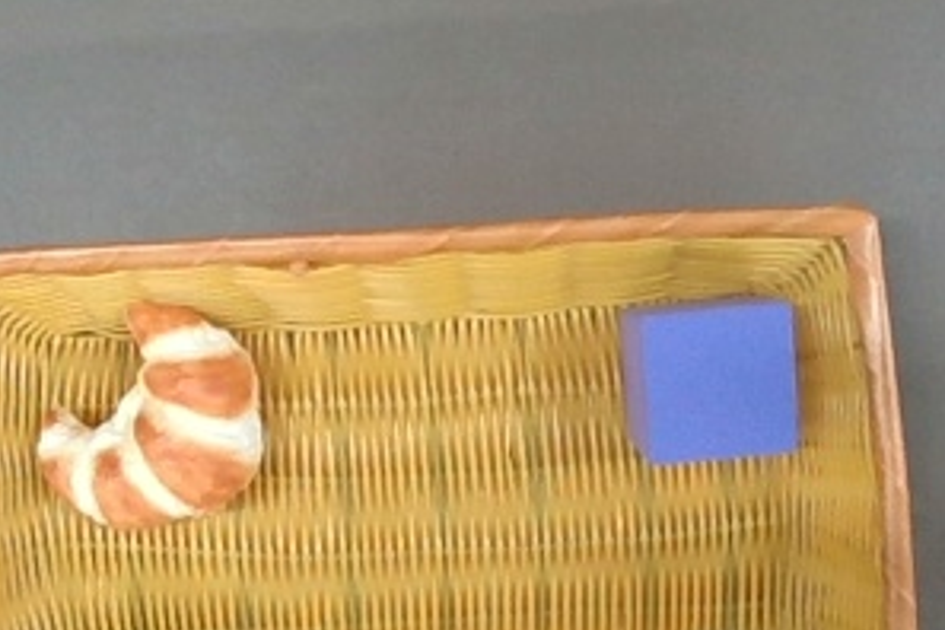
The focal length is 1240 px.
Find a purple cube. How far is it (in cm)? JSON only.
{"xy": [711, 370], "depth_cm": 48.8}
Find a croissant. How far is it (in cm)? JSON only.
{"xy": [173, 456], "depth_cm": 50.6}
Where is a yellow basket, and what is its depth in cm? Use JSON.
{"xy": [456, 529], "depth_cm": 55.7}
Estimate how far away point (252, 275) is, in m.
0.505
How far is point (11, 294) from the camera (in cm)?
50.9
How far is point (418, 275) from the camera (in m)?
0.511
